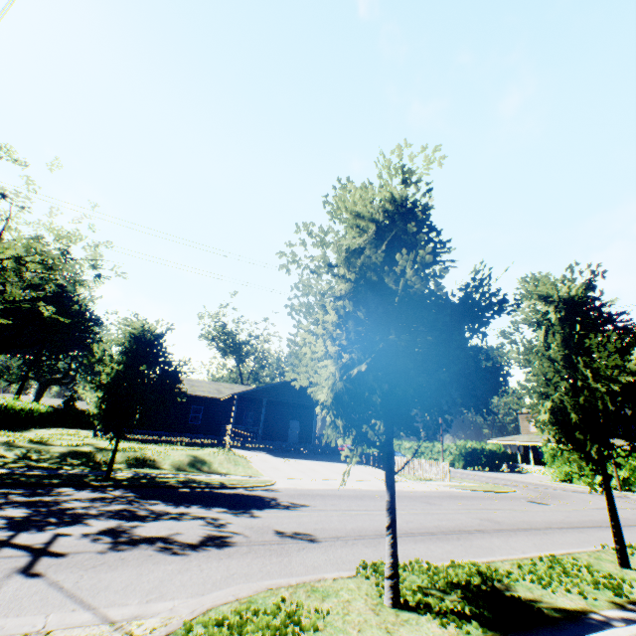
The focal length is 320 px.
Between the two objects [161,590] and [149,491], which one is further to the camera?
[149,491]

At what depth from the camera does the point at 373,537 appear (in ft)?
25.3

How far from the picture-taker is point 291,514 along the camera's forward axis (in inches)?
364

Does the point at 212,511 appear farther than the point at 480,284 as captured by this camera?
Yes

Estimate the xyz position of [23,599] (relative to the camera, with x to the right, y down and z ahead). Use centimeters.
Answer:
(-356, 341, 384)

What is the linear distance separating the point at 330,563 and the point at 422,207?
662 centimetres

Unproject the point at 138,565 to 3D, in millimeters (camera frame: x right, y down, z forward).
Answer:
(-2831, 3914, 5020)

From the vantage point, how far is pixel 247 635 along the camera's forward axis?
326 centimetres

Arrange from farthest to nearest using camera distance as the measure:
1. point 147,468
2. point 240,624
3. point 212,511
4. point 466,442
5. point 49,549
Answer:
1. point 466,442
2. point 147,468
3. point 212,511
4. point 49,549
5. point 240,624

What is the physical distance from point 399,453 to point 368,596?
3070cm

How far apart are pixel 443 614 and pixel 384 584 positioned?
89 cm

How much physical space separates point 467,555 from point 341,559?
3044mm

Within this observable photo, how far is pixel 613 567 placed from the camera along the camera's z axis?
21.5 feet

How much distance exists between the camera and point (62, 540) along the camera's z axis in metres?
5.82

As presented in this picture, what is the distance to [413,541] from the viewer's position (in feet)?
25.2

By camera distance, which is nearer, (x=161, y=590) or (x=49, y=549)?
(x=161, y=590)

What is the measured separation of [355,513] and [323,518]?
1.47 m

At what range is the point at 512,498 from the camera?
54.2ft

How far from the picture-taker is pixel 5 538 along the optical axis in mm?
5691

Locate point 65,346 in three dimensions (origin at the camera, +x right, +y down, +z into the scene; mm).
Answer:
(-52391, 5867, 65875)

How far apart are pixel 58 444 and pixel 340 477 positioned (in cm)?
1634

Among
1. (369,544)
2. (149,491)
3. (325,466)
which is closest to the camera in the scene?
(369,544)

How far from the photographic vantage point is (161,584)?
14.7 ft
